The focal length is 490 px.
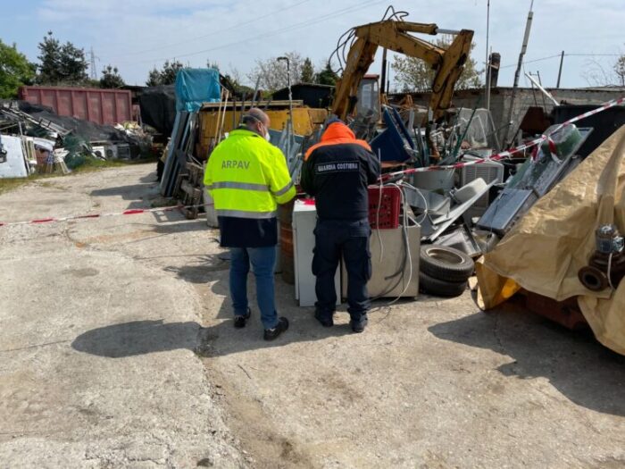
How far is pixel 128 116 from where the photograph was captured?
26016mm

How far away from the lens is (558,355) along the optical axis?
391cm

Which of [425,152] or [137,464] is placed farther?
[425,152]

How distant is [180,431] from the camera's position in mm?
3043

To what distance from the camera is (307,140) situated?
8.19 m

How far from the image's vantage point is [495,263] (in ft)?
14.3

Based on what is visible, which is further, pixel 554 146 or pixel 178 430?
pixel 554 146

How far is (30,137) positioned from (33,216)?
10175 mm

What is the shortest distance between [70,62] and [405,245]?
52654 mm

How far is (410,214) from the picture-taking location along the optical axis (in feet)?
17.5

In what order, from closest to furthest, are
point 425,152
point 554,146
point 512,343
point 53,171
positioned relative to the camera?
point 512,343
point 554,146
point 425,152
point 53,171

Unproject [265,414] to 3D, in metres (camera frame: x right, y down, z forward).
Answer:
(-0.31, 1.19, 3.25)

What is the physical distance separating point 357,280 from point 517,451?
1.90 meters

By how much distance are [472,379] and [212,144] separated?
26.1ft

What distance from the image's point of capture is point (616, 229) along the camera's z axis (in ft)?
11.8

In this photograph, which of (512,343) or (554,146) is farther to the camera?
(554,146)

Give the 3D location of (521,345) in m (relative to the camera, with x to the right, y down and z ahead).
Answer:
(1.76, 0.93, 4.10)

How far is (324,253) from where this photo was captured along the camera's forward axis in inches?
172

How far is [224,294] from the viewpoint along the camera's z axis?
17.6 feet

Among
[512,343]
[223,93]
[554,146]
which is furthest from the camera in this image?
[223,93]

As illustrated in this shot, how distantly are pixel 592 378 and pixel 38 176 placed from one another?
16.8 meters

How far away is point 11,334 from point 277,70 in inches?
1438

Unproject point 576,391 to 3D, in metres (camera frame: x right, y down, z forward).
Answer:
(1.86, 1.11, 3.43)
